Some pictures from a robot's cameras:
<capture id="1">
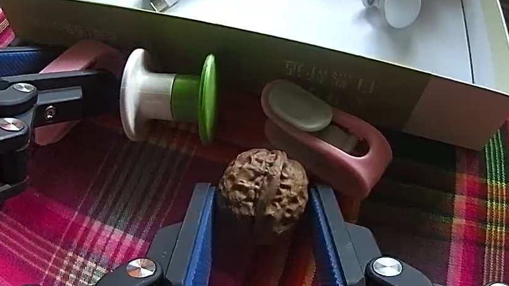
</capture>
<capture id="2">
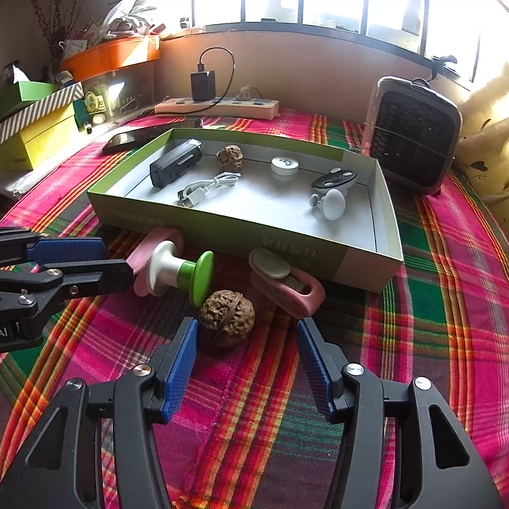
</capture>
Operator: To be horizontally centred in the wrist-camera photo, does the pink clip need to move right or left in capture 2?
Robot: right
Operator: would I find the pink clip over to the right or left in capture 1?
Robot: left
